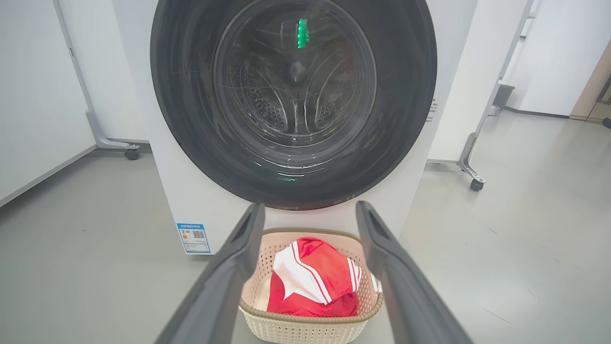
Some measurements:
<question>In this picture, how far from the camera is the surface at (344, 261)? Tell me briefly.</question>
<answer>About 48.0 centimetres from the camera.</answer>
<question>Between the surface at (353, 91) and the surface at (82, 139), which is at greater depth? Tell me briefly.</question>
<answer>The surface at (82, 139) sits farther back.</answer>
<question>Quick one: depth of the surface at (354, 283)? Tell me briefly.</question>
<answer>It's roughly 45.4 centimetres from the lens.</answer>
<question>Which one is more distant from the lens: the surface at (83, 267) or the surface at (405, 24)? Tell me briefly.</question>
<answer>My answer is the surface at (83, 267).</answer>
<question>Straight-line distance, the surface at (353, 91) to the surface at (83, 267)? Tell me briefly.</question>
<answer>Roughly 70.5 centimetres.</answer>
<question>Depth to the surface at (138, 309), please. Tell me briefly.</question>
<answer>Roughly 45.8 centimetres.</answer>
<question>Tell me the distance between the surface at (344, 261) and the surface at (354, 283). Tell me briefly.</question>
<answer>Roughly 4.7 centimetres.</answer>
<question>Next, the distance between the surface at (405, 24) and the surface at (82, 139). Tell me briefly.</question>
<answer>It's about 113.8 centimetres.</answer>
